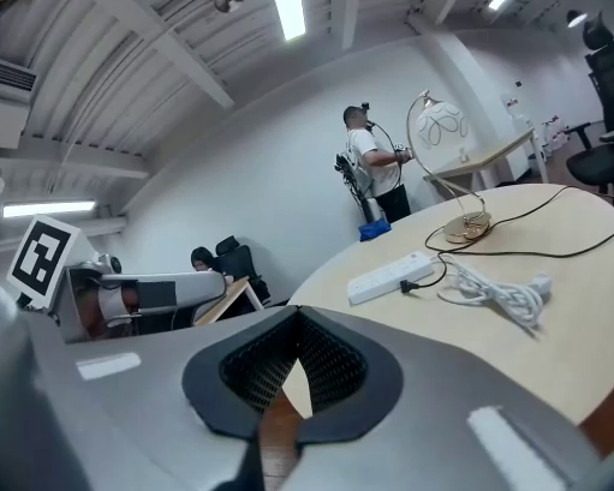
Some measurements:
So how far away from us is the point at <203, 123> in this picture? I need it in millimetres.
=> Looks like 1780 millimetres.
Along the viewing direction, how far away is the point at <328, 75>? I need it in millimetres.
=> 1583 millimetres.
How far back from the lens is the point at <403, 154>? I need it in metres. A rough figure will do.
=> Depth: 1.17 metres.
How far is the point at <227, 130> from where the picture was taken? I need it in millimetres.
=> Roughly 1810 millimetres.
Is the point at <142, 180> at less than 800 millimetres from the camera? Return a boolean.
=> False
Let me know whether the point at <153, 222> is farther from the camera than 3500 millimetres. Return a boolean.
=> False
